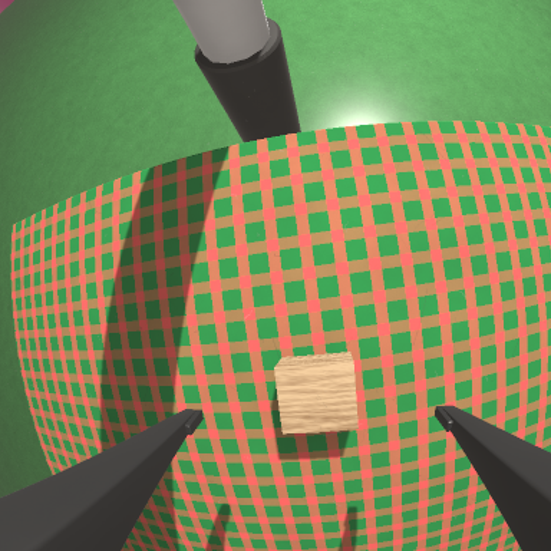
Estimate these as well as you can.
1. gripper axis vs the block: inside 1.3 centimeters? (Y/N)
N
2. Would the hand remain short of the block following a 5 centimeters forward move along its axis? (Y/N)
Y
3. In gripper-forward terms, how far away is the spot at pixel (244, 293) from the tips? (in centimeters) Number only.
11.8
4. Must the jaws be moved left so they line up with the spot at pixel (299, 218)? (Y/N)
Y
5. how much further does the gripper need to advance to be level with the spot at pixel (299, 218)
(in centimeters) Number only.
12.2
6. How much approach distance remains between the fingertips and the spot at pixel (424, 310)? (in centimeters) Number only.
11.1
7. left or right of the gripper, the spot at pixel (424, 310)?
right
